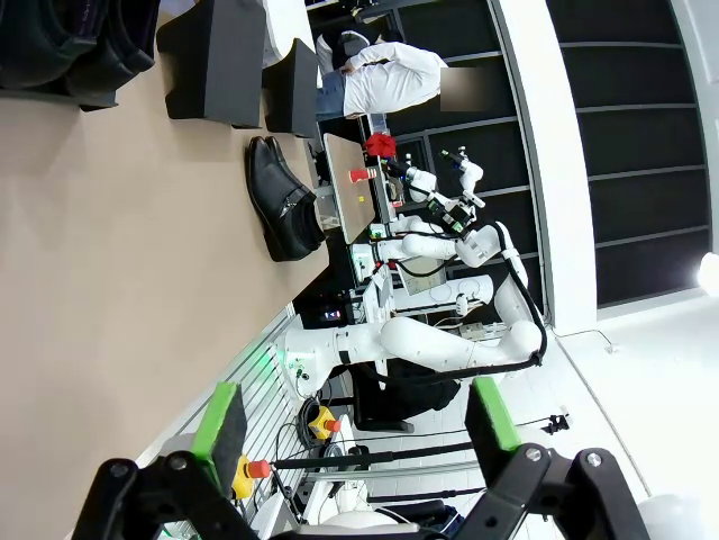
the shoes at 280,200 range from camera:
80.1 centimeters
